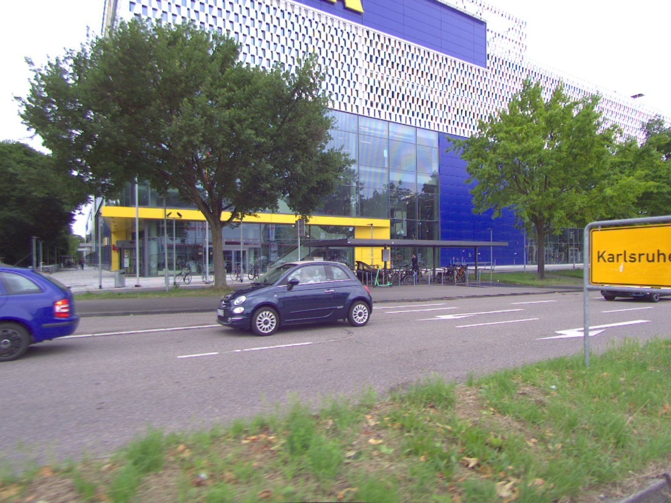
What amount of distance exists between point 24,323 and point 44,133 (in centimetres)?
896

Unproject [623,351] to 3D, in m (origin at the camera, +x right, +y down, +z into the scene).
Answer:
(3.86, 1.29, 5.57)

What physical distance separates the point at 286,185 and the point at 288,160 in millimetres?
3135

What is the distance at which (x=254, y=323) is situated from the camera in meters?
8.13

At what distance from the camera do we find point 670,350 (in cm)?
546

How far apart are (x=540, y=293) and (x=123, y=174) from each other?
19.1 m

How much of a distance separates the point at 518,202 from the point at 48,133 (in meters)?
25.5

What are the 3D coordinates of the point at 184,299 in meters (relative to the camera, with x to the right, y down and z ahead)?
(-5.23, 1.60, 14.21)

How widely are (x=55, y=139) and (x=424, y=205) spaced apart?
5331 cm

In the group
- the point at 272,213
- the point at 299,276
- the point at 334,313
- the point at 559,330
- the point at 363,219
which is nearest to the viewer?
the point at 559,330

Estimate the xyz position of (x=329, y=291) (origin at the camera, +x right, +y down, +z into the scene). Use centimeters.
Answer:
(-13, 85, 910)

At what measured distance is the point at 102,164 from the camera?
45.8 feet

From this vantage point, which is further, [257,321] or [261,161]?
[261,161]

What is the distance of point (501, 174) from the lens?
30537 mm

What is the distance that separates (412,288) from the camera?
20657 mm

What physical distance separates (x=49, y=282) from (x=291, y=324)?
4631 mm

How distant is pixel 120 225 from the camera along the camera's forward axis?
44.1m

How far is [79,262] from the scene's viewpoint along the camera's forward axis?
63.3m

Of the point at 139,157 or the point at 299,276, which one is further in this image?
the point at 139,157

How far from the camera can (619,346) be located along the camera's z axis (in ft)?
19.0

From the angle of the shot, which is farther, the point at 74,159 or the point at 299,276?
the point at 74,159

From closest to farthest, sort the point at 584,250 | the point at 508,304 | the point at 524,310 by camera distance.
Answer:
the point at 584,250
the point at 524,310
the point at 508,304

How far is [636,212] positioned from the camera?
33.6 meters
